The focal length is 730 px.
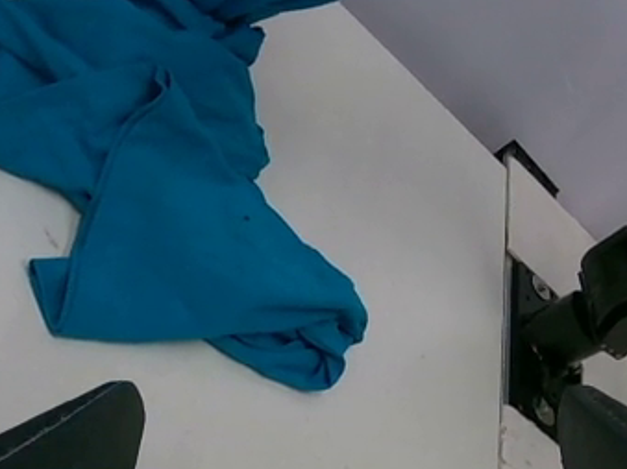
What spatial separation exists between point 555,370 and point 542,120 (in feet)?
1.128

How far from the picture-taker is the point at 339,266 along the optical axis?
1.774ft

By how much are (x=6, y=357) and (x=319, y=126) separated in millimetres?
354

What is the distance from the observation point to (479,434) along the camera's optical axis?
1.801 feet

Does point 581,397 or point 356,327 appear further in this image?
point 356,327

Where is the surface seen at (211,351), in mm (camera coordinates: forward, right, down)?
(417, -58, 68)

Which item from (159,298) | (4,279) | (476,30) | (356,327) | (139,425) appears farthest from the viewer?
(476,30)

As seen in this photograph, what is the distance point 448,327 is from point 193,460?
29.1 cm

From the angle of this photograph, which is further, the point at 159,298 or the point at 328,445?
the point at 328,445

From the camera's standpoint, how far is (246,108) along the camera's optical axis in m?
0.464

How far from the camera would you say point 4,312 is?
0.348 metres

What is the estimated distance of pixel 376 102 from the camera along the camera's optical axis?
0.721 metres

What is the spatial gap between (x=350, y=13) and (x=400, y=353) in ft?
1.505

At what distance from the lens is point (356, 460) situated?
0.445 metres

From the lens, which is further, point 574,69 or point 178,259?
point 574,69

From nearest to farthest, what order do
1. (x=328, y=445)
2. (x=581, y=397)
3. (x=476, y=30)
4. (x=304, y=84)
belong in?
1. (x=581, y=397)
2. (x=328, y=445)
3. (x=304, y=84)
4. (x=476, y=30)

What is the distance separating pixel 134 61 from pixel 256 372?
0.185 meters

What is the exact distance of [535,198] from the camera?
0.874 meters

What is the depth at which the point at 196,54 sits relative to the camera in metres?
0.417

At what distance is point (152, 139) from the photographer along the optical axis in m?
0.412

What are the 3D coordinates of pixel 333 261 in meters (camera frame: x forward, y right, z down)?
(0.540, 0.016, 0.021)

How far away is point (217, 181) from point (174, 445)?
159 mm

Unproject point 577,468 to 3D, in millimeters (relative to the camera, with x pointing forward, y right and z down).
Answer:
(128, 50, 44)
